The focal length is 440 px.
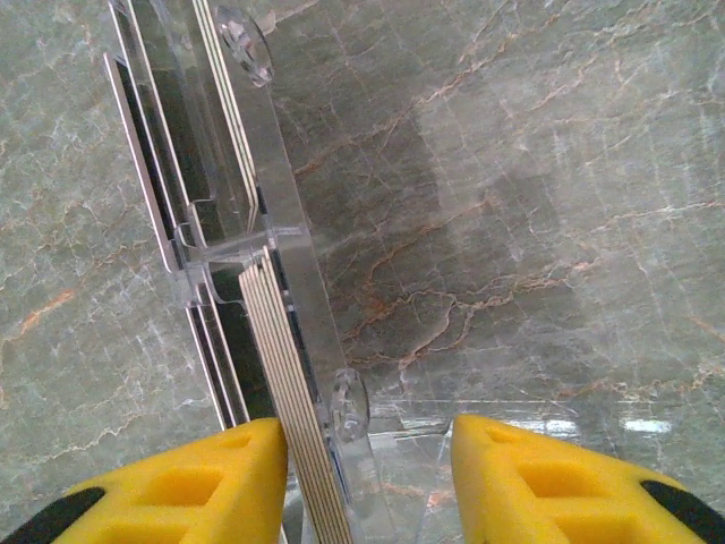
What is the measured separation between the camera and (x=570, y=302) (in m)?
0.174

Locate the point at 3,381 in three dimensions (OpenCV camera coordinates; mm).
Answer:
(-237, 74, 287)

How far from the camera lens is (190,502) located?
0.239ft

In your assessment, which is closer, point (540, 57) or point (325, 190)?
point (540, 57)

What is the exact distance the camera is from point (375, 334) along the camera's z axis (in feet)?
0.660

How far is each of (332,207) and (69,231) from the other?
164 mm

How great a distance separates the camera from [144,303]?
0.241 m

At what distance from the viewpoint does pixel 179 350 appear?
23.8 centimetres

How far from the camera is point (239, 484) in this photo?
0.066 meters

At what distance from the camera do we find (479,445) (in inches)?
2.99

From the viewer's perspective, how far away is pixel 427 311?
192 millimetres

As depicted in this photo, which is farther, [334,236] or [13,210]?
[13,210]

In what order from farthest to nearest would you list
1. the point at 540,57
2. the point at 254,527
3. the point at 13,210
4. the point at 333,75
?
the point at 13,210
the point at 333,75
the point at 540,57
the point at 254,527

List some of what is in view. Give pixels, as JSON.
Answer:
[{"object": "clear rack", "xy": [247, 48]}, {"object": "upright credit cards", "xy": [278, 340]}]

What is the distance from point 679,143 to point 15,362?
0.374 m

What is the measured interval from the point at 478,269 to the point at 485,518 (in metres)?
0.123

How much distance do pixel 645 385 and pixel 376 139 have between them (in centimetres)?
14.5

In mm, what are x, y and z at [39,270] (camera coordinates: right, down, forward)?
(-197, 1, 263)
